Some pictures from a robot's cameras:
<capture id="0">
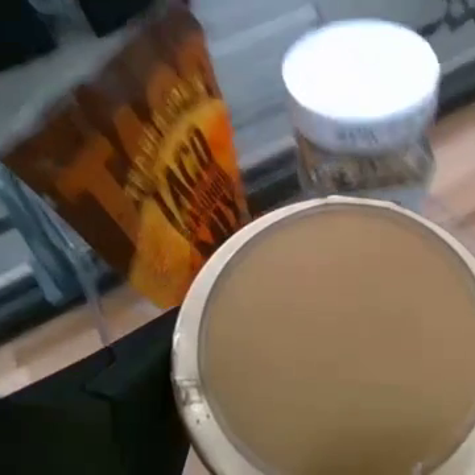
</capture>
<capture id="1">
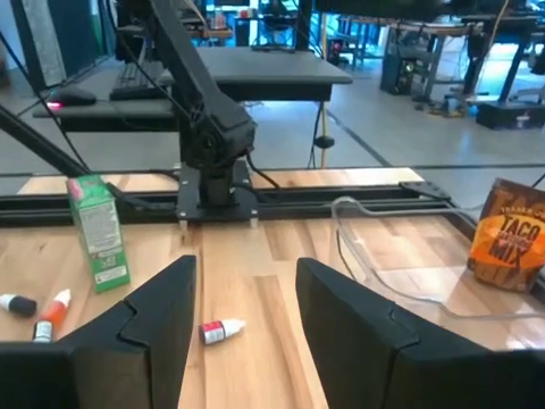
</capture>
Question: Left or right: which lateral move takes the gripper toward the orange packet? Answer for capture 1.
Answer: right

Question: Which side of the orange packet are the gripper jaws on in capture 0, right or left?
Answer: right

